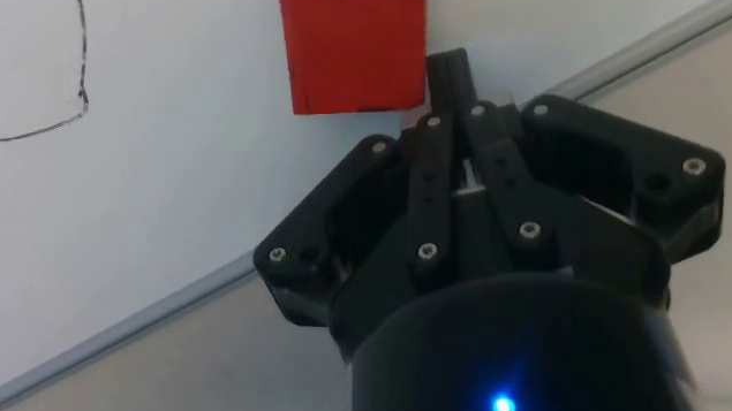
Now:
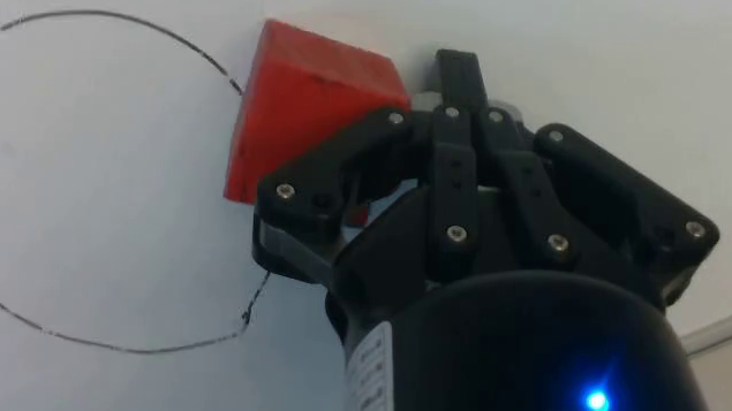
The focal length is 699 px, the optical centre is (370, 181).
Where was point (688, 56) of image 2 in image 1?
out of view
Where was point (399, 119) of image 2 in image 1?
moved
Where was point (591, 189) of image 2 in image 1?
moved
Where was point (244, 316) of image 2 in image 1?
[83, 96]
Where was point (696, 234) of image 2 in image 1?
moved
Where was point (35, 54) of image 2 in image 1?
out of view
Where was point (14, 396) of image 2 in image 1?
out of view
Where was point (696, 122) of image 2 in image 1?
out of view
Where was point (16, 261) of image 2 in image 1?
out of view
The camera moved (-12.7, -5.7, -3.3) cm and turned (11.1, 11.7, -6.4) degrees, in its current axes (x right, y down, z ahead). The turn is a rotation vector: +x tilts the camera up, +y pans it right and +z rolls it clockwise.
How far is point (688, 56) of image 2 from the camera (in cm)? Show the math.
In image 1: out of view, so can't triangulate
Depth by eye ≈ 28.0 cm
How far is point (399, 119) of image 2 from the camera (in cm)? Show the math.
In image 1: it moved, so can't triangulate
Depth by eye ≈ 19.5 cm
